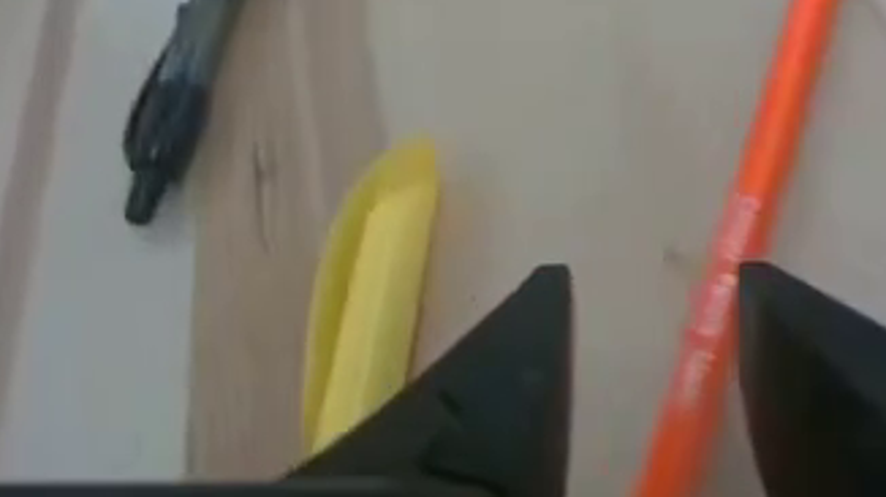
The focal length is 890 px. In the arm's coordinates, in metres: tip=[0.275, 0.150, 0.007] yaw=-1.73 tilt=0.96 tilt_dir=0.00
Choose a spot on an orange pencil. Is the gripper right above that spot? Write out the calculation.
Orange pencil: at (683, 435)
Where the gripper would land: (676, 364)
Error right in the image ≈ 0.001 m
Error up in the image ≈ -0.010 m
Image right, in the arm's axes = (cos(yaw), sin(yaw)) = (cos(-1.73), sin(-1.73)) = (-0.159, -0.987)
Image up, in the arm's axes = (-sin(yaw), cos(yaw)) = (0.987, -0.159)
Move = error right × image right + error up × image up = 0.001 × (-0.159, -0.987) + (-0.010) × (0.987, -0.159) = (-0.010, 0.001) m
Target = tip + move = (0.275, 0.150) + (-0.010, 0.001) = (0.265, 0.151) m
Distance to move = √((-0.010)² + 0.001²) = 0.010 m
Lined up (within 0.02 m)? 0.010 < 0.02, so yes
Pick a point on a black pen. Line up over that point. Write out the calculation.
Black pen: at (169, 112)
Where the gripper would land: (676, 364)
Error right in the image ≈ -0.096 m
Error up in the image ≈ 0.055 m
Image right, in the arm's axes = (cos(yaw), sin(yaw)) = (cos(-1.73), sin(-1.73)) = (-0.159, -0.987)
Image up, in the arm's axes = (-sin(yaw), cos(yaw)) = (0.987, -0.159)
Move = error right × image right + error up × image up = -0.096 × (-0.159, -0.987) + 0.055 × (0.987, -0.159) = (0.070, 0.086) m
Target = tip + move = (0.275, 0.150) + (0.070, 0.086) = (0.345, 0.236) m
Distance to move = √(0.070² + 0.086²) = 0.111 m
Lined up already (within 0.02 m)? 0.111 ≥ 0.02, so no
